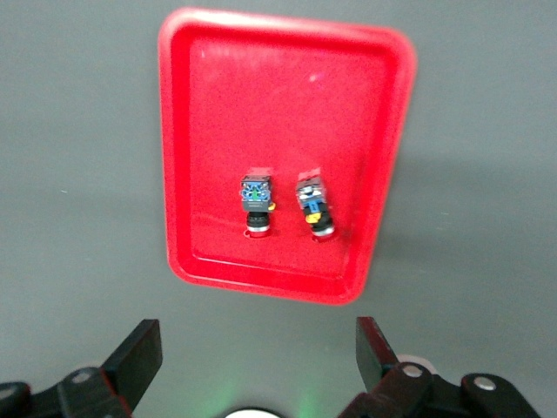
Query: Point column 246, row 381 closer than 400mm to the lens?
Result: No
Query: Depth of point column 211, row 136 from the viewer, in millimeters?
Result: 414mm
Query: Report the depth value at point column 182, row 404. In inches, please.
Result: 24.3in
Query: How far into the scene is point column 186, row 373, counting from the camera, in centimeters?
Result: 58.4cm
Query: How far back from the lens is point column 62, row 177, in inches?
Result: 18.1in
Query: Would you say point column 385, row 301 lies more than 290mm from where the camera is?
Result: Yes
